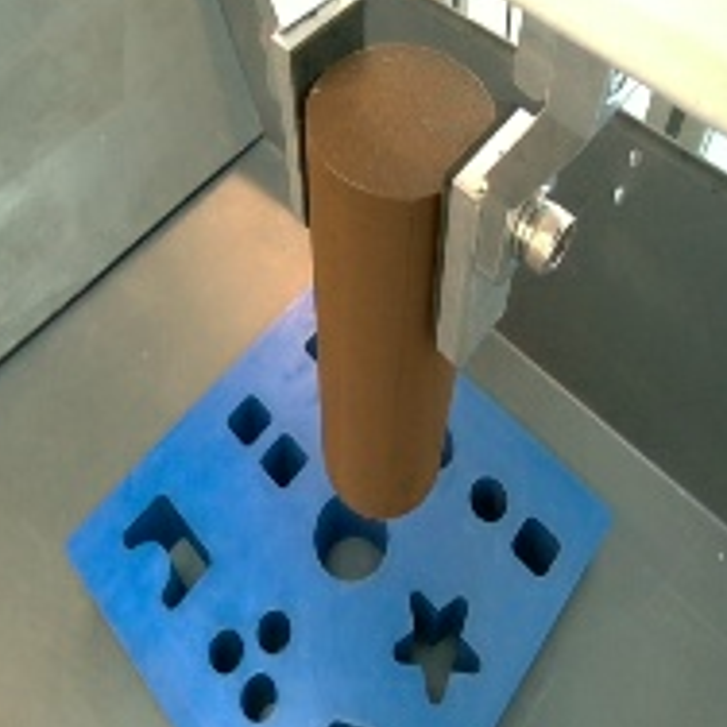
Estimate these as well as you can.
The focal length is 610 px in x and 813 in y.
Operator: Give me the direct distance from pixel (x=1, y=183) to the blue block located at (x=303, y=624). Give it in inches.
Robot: Roughly 14.4 inches.
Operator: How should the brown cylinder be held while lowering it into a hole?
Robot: Firmly by its sides, kept upright
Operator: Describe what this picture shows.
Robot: A metal gripper holds a brown cylinder above a blue board with holes of various shapes cut into it.
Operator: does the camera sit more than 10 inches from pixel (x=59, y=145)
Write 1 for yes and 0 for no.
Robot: 1
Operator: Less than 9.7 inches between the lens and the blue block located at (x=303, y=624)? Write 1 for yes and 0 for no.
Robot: 0
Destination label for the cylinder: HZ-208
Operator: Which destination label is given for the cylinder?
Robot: The cylinder's destination label is HZ-208.
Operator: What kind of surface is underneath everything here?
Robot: It is a plain, greyish-beige flat surface.
